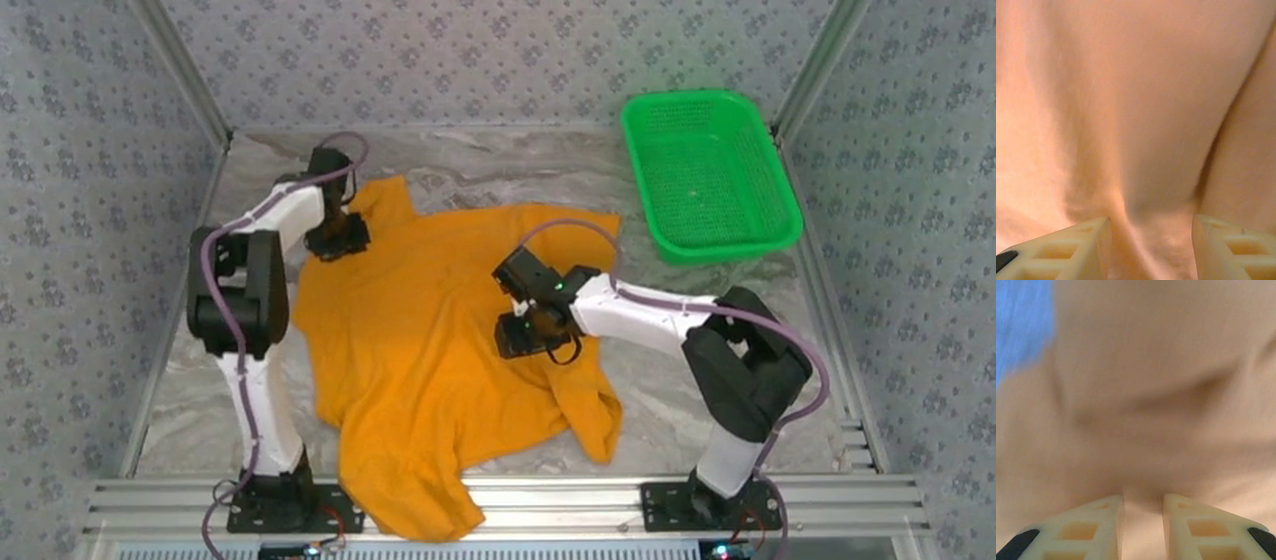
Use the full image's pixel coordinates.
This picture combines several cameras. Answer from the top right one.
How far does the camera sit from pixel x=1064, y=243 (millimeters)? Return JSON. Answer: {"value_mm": 73}
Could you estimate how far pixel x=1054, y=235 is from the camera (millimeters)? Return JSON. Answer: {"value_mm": 76}
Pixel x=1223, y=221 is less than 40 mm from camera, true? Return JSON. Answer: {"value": false}
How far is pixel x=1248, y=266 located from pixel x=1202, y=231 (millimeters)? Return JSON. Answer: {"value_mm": 20}
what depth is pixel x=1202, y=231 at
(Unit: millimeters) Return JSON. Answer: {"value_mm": 76}
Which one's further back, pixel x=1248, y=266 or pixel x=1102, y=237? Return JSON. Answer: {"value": "pixel x=1102, y=237"}
